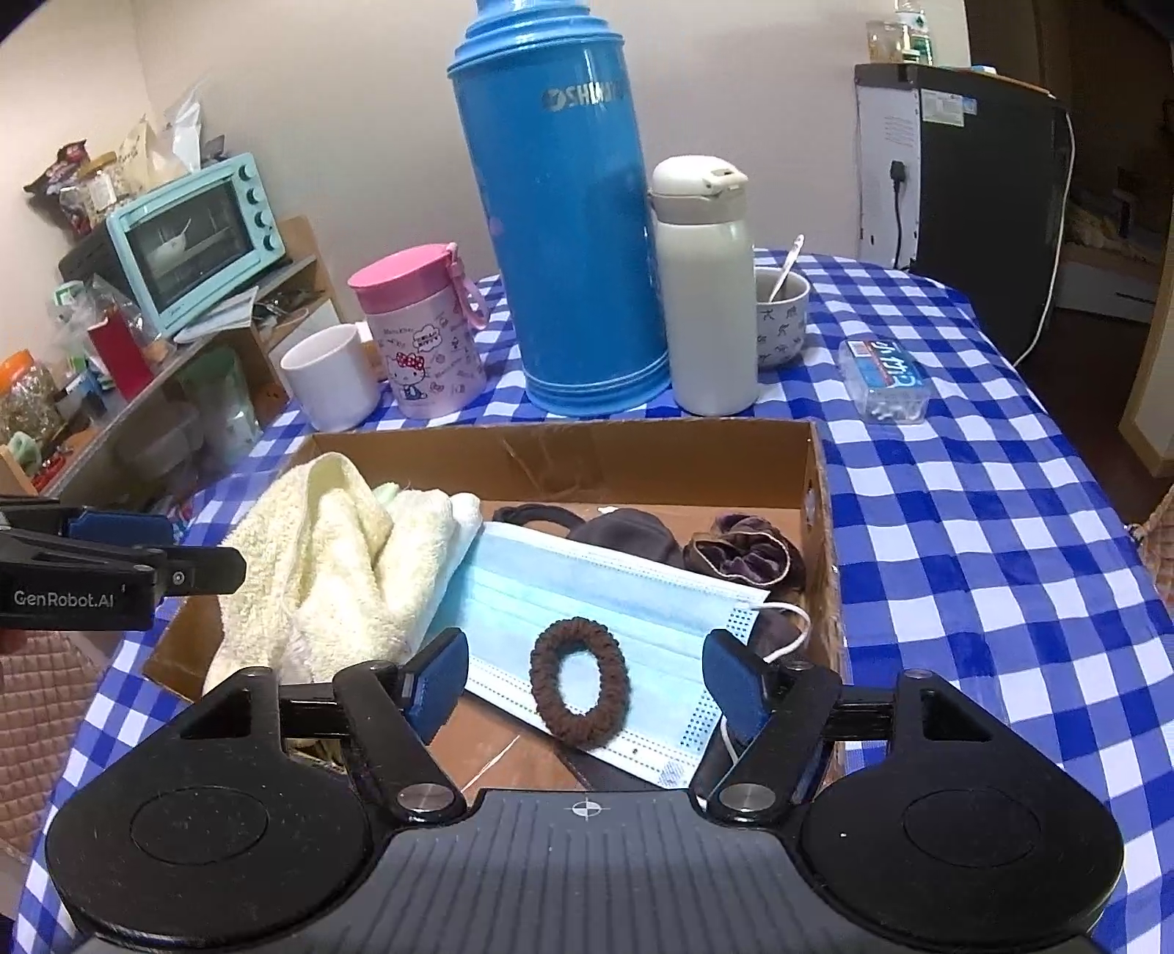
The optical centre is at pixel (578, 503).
[request] where is the brown scrunchie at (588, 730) relative to the camera? answer as x, y, z in centimetres, using x right, y down, z forward.
[reply] (0.1, 8.8, 20.5)
[request] Report the vector from the camera to the mask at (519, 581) as three numbers in centimetres, with axes x right, y down, z forward.
[reply] (-3.3, 3.6, 26.9)
